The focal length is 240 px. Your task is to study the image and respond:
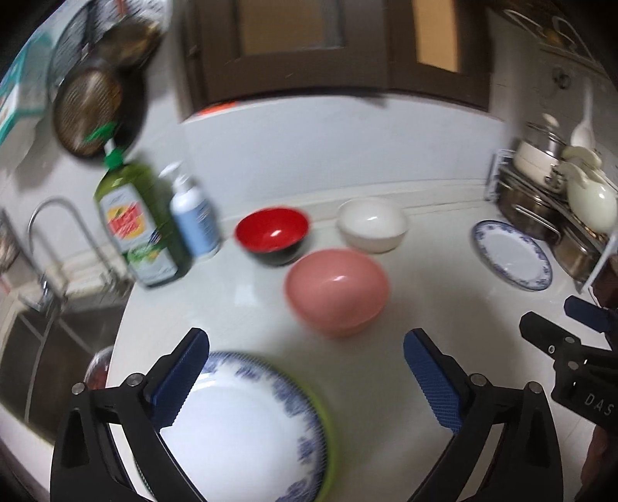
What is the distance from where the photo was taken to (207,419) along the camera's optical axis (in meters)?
0.213

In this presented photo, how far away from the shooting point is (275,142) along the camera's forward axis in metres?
0.377

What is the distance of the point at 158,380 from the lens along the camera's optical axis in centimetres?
6.4

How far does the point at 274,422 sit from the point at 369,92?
1.713ft

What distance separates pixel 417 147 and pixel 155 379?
54.4cm

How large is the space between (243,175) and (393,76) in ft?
1.257

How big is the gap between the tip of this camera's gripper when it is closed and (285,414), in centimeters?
14.2

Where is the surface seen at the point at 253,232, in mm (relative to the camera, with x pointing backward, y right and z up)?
(-403, -92, 51)

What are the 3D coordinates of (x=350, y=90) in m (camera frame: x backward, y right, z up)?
(-0.339, 0.080, 0.309)

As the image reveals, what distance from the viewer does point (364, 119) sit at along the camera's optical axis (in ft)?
1.221

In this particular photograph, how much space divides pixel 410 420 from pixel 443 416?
18.7cm

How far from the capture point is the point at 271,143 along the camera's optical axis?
375mm

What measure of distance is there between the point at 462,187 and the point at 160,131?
683 millimetres

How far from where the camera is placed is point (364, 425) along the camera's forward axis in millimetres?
202

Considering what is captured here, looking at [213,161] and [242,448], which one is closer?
[242,448]

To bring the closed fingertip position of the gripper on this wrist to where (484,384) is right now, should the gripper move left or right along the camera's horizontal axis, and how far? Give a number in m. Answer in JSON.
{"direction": "right", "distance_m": 0.064}

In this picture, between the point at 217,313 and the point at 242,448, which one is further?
the point at 217,313

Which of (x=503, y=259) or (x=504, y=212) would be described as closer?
(x=503, y=259)

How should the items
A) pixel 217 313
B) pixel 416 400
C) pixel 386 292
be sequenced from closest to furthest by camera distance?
pixel 416 400 < pixel 386 292 < pixel 217 313

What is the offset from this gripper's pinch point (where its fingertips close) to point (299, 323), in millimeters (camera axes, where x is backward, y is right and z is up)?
(-179, -9, -47)

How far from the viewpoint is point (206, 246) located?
0.405m

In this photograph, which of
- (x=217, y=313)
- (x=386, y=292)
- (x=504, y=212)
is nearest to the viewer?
(x=386, y=292)

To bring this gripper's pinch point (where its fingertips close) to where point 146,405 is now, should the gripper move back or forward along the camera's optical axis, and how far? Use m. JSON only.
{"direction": "back", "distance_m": 0.075}

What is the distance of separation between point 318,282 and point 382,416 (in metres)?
0.195

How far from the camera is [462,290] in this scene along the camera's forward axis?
1.049 ft

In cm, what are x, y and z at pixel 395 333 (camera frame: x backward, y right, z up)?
(-28.3, 11.5, -9.2)

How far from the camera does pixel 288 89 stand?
334 mm
